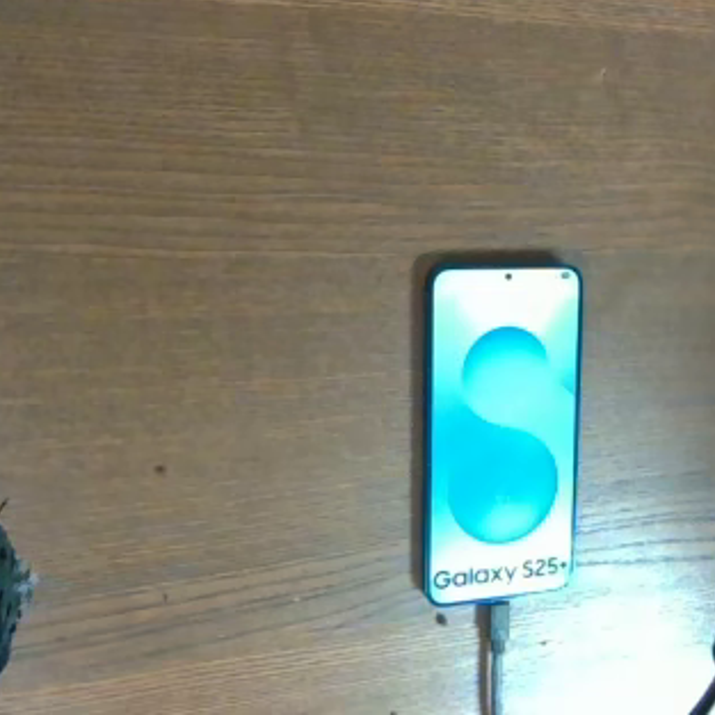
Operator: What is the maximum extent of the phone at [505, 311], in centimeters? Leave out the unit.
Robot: 15.5
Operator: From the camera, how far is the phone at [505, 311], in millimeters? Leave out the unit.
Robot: 337
